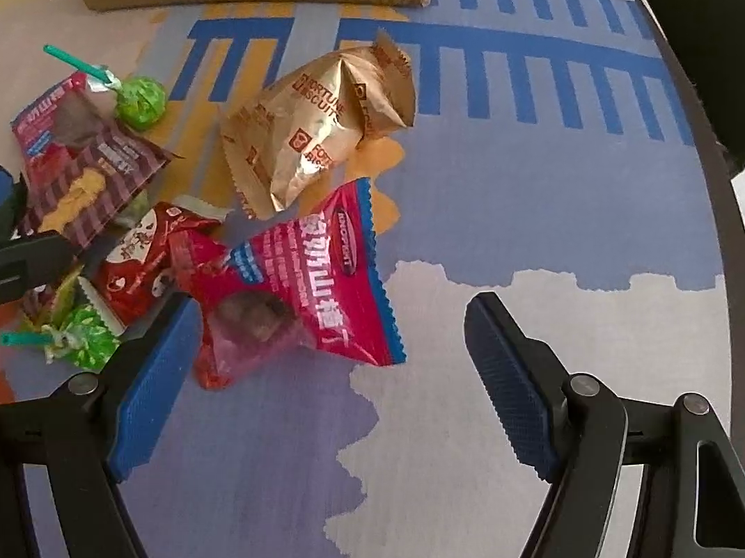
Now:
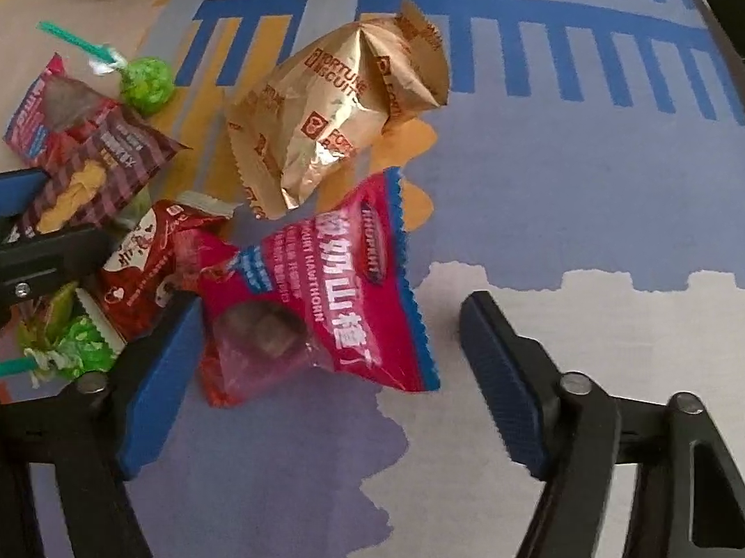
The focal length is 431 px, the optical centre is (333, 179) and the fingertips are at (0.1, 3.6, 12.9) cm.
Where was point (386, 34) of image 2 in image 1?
[363, 63]
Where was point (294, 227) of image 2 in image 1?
[280, 227]
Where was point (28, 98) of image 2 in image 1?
[39, 103]
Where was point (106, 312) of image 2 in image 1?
[107, 301]
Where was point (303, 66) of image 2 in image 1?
[291, 89]
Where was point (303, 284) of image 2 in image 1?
[290, 274]
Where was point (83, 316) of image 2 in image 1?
[87, 304]
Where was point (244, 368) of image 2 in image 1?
[234, 352]
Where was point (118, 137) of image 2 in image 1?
[115, 147]
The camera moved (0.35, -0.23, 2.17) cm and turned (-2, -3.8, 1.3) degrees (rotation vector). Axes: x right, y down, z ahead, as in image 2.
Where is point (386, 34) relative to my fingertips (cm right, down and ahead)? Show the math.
Same point in image 1: (363, 63)
Lens distortion: too large to triangulate
Depth by eye ≈ 12.3 cm
Right of the camera ≈ 1.6 cm
Down from the camera ≈ -4.3 cm
From the fingertips = (right, down, depth) - fingertips = (1.6, -4.3, 12.3) - (0.1, 3.6, 12.9) = (1.5, -7.9, -0.6) cm
Between the fingers? no
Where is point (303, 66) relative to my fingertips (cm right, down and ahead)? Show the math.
Same point in image 1: (291, 89)
Lens distortion: small
Corrected for the turn = (291, 89) rotated by (2, 3.8, -1.3) degrees = (317, 74)
Disparity in x = 317 - 303 = 14 px
Pixels from centre = 317 - 333 = -16 px
Depth = (focal length × move right - pixels from centre × move ahead) / disparity = (431 × 0.35 - (-16) × 2.17) / 14 = (150.85 - (-34.72)) / 14 = 185.57 / 14 = 13.3 cm
Right of the camera = (x - centre x) × depth / focal length = (303 - 333) × 13.3 / 431 = -0.9 cm
Down from the camera = (y - centre y) × depth / focal length = (66 - 179) × 13.3 / 431 = -3.5 cm
From the fingertips = (right, down, depth) - fingertips = (-0.9, -3.5, 13.3) - (0.1, 3.6, 12.9) = (-1.0, -7.1, 0.4) cm
Between the fingers? no
